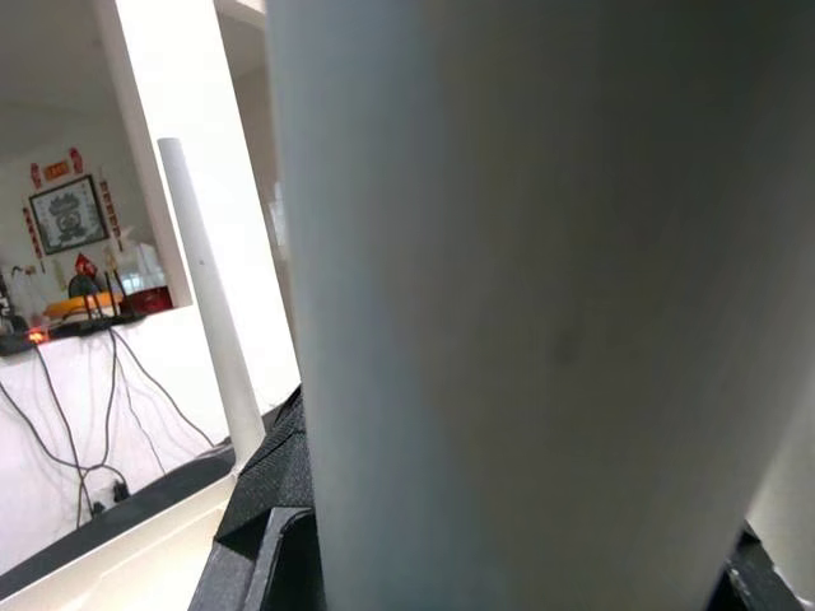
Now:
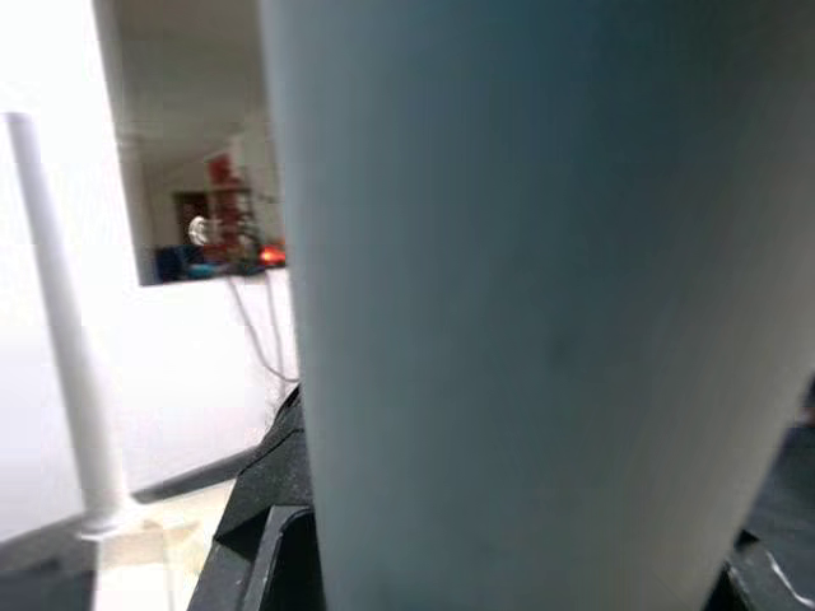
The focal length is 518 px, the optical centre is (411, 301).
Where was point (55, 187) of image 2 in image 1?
out of view
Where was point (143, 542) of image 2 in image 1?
out of view
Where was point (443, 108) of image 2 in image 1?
out of view
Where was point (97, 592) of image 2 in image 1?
out of view
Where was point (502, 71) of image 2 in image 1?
out of view
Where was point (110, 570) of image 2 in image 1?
out of view
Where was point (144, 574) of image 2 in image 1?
out of view
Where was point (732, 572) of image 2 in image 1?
on the gripper
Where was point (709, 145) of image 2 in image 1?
out of view
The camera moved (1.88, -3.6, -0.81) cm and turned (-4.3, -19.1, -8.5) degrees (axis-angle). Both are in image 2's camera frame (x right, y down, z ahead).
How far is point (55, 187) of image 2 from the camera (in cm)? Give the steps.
Same point in image 1: out of view, so can't triangulate
Depth by eye ≈ 46.1 cm
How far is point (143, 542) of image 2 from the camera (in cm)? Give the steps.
Same point in image 1: out of view, so can't triangulate
Depth by eye ≈ 46.0 cm
